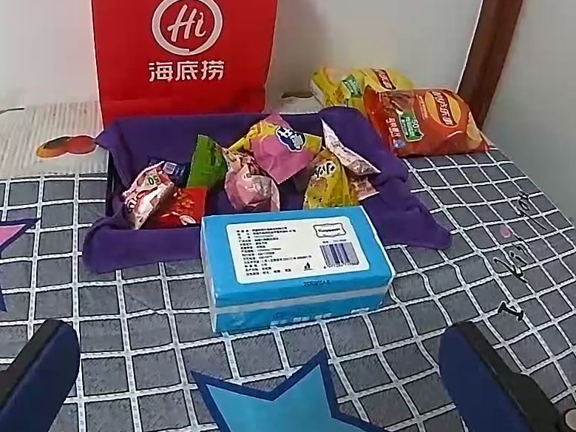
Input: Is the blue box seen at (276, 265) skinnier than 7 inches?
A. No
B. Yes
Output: B.
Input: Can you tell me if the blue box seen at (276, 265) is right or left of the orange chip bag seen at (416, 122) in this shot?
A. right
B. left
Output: B.
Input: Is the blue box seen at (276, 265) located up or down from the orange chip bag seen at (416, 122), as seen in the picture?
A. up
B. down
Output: B.
